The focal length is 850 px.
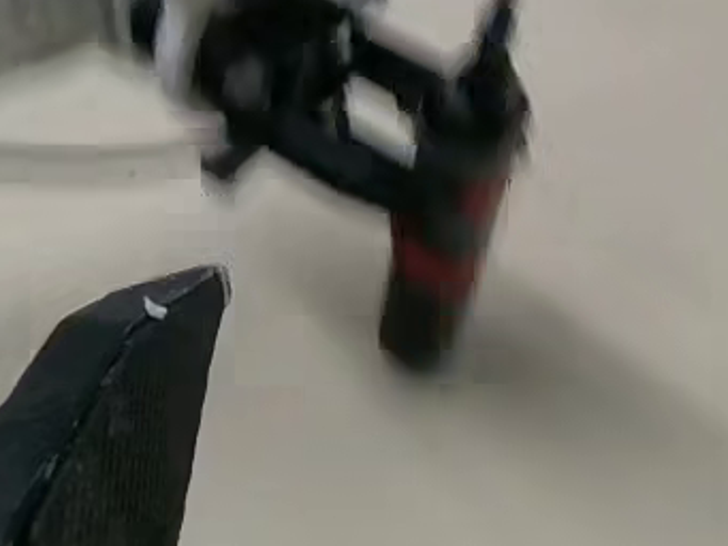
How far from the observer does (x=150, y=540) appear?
81 millimetres

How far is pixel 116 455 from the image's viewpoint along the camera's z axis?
7.2cm

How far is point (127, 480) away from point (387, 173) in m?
0.182

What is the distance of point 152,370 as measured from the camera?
3.15 inches

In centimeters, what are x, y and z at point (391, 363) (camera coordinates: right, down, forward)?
(1.1, 3.6, 34.5)

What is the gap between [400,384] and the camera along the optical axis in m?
0.337

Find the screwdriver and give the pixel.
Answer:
[445,201]

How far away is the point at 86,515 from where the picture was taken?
0.067 metres

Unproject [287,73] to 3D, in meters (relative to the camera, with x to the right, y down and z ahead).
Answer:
(-0.024, -0.062, 0.259)

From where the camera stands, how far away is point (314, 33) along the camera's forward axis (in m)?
0.261

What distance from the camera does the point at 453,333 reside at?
309mm

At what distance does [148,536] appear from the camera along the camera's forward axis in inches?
3.14
